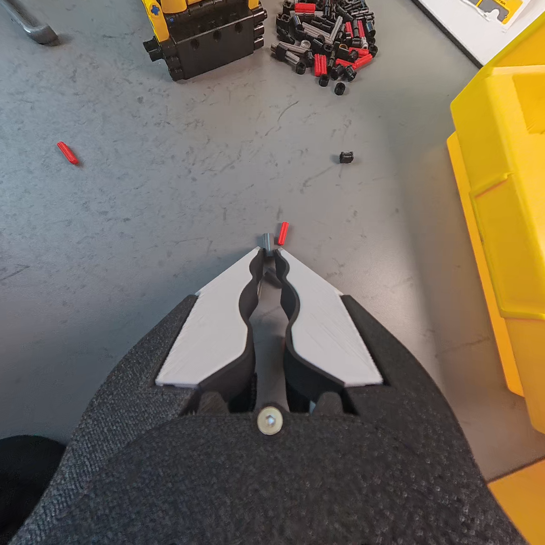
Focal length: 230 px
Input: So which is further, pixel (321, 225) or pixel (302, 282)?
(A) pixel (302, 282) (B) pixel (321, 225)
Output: B
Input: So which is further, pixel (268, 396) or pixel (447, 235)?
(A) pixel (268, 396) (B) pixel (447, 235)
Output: B
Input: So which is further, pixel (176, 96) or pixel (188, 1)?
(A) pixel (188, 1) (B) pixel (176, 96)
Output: B
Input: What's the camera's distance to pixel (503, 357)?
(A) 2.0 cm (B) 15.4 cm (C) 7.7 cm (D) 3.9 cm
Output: B
